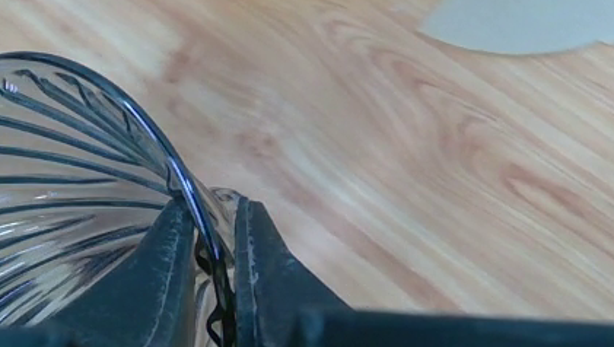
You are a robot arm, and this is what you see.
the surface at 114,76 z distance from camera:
46.5 cm.
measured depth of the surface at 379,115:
43.8 cm.
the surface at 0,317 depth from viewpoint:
16.7 cm.
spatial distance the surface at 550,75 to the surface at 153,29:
28.1 cm.
